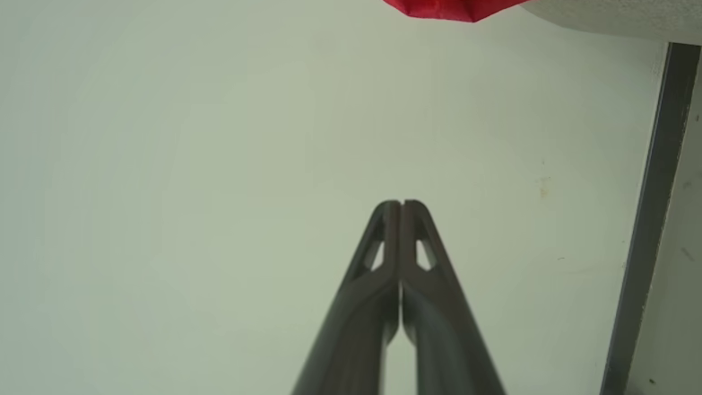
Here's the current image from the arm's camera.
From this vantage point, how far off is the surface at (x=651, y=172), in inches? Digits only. 23.2
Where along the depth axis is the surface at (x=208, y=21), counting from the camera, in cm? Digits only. 52.8
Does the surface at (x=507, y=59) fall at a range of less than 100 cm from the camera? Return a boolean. true
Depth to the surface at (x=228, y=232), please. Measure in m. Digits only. 0.647
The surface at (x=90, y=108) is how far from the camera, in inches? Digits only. 22.6
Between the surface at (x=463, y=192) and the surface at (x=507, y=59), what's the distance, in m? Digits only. 0.188
